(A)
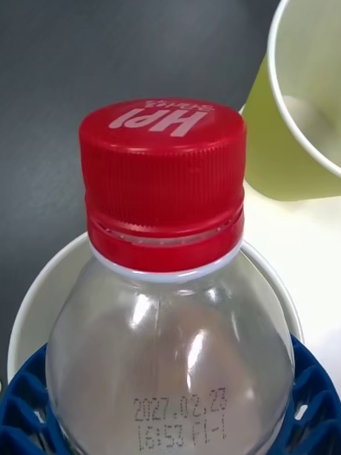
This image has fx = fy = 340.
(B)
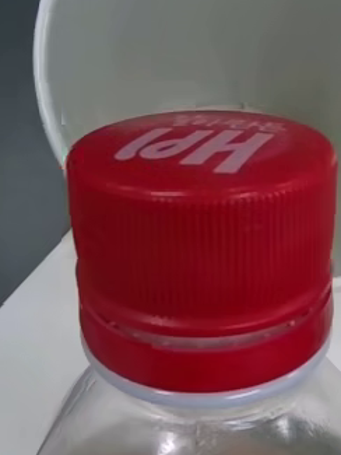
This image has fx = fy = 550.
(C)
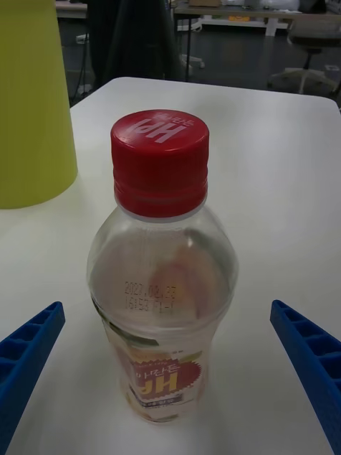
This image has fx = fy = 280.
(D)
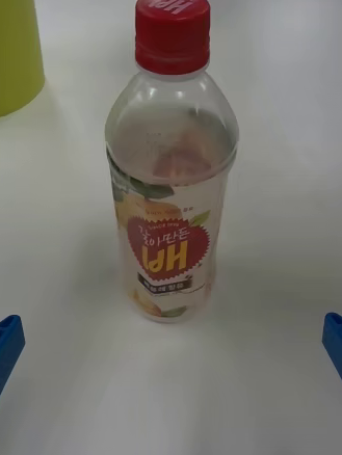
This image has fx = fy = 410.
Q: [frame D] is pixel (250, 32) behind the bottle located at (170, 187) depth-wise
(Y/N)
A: Y
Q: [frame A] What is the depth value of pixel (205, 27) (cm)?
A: 53.2 centimeters or so.
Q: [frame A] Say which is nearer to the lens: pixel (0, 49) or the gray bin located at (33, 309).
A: Pretty sure it's the gray bin located at (33, 309).
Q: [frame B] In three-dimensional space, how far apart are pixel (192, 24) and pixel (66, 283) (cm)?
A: Close to 21.8 centimeters.
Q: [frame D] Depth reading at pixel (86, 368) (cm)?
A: 27.6 centimeters, roughly.
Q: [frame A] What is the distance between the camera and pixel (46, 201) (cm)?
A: It's 48.9 centimeters away.
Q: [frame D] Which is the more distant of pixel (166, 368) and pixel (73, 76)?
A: Pixel (73, 76), it's more distant.
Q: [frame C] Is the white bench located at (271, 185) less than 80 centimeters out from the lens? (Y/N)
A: Y
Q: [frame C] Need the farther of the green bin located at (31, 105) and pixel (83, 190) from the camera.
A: Pixel (83, 190), by depth.
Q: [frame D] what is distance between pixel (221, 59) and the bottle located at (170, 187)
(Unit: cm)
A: Roughly 41.6 centimeters in a straight line.
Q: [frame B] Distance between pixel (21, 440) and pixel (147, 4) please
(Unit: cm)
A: That's roughly 32.6 centimeters.
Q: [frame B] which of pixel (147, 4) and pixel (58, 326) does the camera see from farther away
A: The more distant is pixel (58, 326).
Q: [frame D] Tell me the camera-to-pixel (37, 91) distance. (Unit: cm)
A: Roughly 48.4 centimeters.
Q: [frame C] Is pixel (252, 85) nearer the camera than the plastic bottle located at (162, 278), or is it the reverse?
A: The plastic bottle located at (162, 278) is in front.
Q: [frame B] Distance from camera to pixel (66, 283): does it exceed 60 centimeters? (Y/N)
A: N
